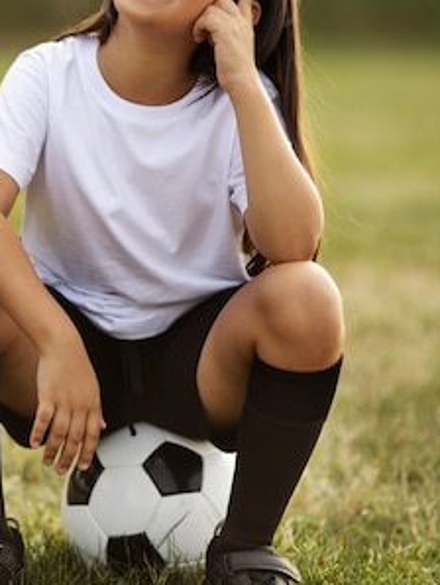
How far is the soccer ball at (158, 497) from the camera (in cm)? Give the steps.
Endpoints: (62, 496), (230, 496)
Physical size ≈ 33.3 cm
Apparent size = 230 − 62 = 168 px
Focal length ≈ 1350 px
Distance = focal length × physical size ÷ apparent size = 1350 × 33.3 ÷ 168 = 267.6 cm
